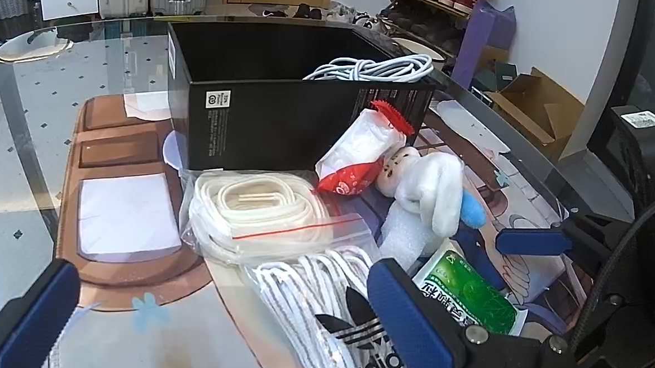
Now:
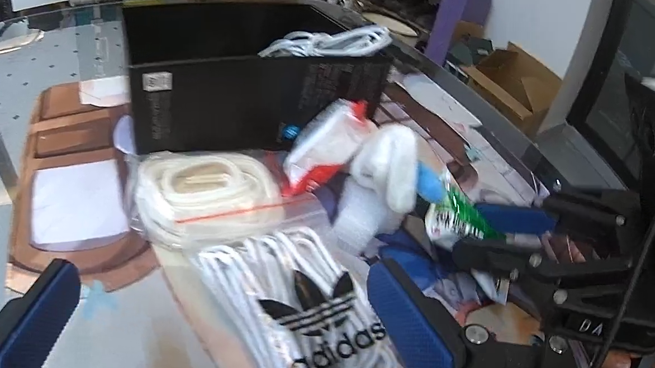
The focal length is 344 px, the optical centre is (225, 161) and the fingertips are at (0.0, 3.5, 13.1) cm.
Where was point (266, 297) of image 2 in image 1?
[322, 312]
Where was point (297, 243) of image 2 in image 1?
[348, 261]
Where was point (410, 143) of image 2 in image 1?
[456, 170]
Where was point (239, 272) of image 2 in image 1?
[295, 289]
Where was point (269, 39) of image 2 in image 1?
[316, 63]
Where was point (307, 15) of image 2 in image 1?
[349, 40]
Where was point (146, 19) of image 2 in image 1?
[200, 37]
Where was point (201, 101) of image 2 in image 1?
[255, 121]
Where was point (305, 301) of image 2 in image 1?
[357, 317]
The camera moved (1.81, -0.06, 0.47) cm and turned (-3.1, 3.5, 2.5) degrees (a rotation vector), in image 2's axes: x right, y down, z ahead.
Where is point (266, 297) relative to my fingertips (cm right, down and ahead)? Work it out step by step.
Same point in image 1: (322, 312)
Lens distortion: too large to triangulate
Depth by eye ≈ 12.6 cm
Right of the camera ≈ 1.6 cm
Down from the camera ≈ 5.3 cm
From the fingertips = (right, down, depth) - fingertips = (1.6, 5.3, 12.6) - (0.0, 3.5, 13.1) = (1.6, 1.8, -0.5) cm
Would the fingertips close on that exact spot? maybe
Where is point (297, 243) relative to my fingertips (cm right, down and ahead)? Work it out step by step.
Same point in image 1: (348, 261)
Lens distortion: too large to triangulate
Depth by eye ≈ 15.2 cm
Right of the camera = (x - centre x) × depth / focal length = (297 - 225) × 15.2 / 344 = 3.2 cm
Down from the camera = (y - centre y) × depth / focal length = (243 - 161) × 15.2 / 344 = 3.6 cm
From the fingertips = (right, down, depth) - fingertips = (3.2, 3.6, 15.2) - (0.0, 3.5, 13.1) = (3.2, 0.1, 2.1) cm
Would the fingertips close on that exact spot? no
